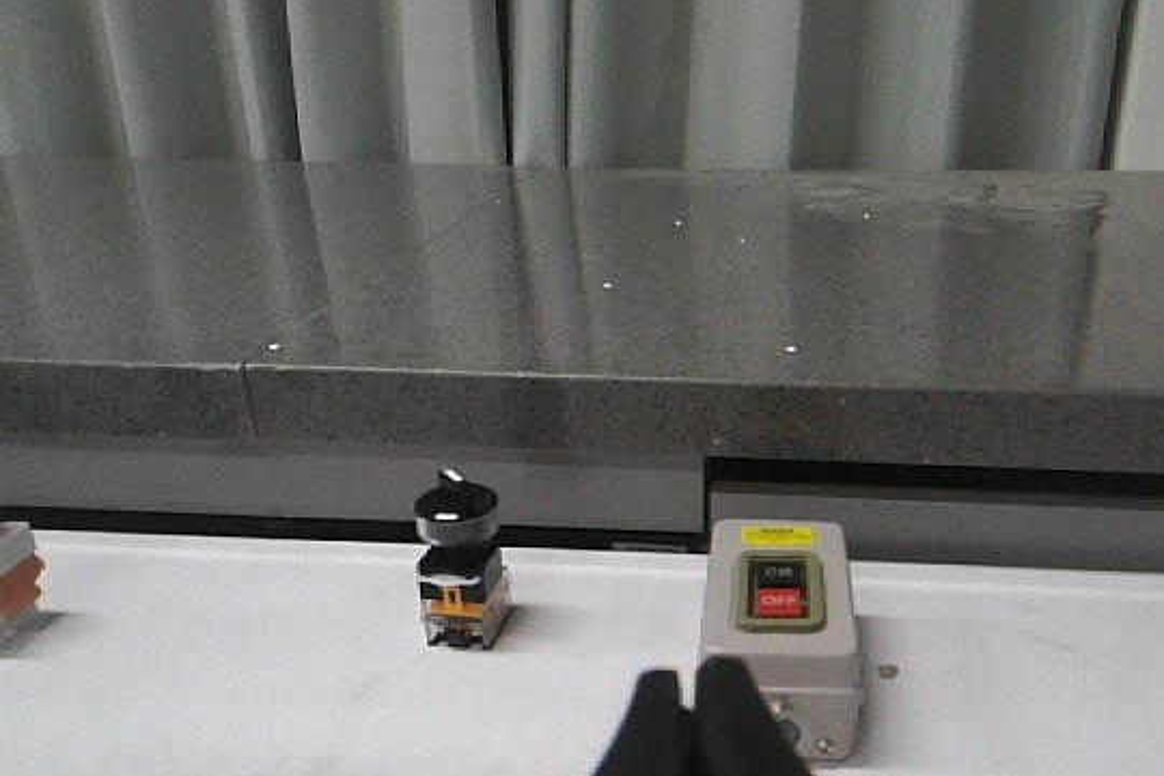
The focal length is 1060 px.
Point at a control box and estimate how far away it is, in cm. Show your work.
Location: (781, 643)
Endpoints: (701, 642), (858, 642)
Size in the image = 858 - 701 = 157 px
True size ≈ 5.6 cm
Distance from the camera = focal length · true size / size in the image = 1060 · 5.6 / 157 = 37.8 cm
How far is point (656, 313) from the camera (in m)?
0.59
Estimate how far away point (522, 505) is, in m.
0.54
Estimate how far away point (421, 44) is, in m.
1.04
